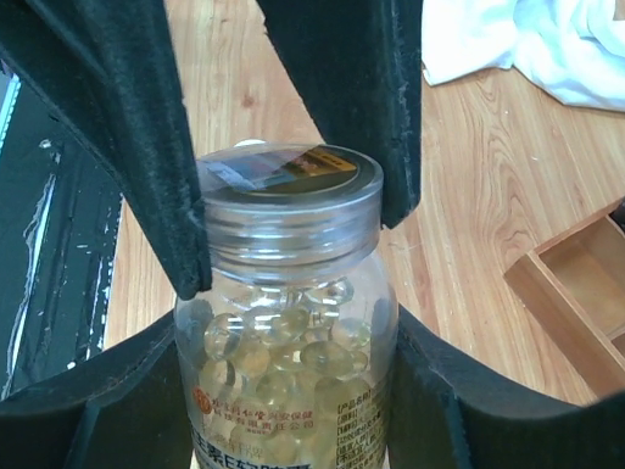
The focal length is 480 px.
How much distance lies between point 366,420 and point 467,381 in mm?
29

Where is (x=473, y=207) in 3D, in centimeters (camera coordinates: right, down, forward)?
(15.5, -2.6, 45.5)

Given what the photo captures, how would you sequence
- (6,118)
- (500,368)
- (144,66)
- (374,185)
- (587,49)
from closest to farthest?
(144,66) → (374,185) → (500,368) → (6,118) → (587,49)

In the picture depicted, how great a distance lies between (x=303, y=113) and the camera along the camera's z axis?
49.7cm

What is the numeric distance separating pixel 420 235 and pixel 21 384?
1.140 ft

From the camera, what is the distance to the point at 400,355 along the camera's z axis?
0.335ft

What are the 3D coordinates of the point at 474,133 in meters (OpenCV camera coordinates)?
(0.171, -0.107, 0.501)

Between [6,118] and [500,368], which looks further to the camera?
[6,118]

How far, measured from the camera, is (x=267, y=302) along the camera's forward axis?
0.288 ft

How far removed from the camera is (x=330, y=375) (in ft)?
0.298

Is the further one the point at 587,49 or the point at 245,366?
the point at 587,49

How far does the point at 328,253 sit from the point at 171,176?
30mm

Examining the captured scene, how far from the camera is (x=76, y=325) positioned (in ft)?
1.232

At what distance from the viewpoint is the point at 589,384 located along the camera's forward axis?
0.377m

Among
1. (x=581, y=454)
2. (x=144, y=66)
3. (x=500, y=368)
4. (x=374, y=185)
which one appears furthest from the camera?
(x=500, y=368)

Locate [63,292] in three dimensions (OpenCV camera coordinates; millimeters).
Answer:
(-204, 48, 387)

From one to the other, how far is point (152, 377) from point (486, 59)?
0.542 meters

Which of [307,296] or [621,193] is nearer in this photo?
[307,296]

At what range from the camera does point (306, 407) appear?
9.2 cm

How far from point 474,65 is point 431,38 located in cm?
6.4

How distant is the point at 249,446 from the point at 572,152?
1.671 feet

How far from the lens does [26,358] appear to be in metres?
0.359

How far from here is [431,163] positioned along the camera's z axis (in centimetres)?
47.8
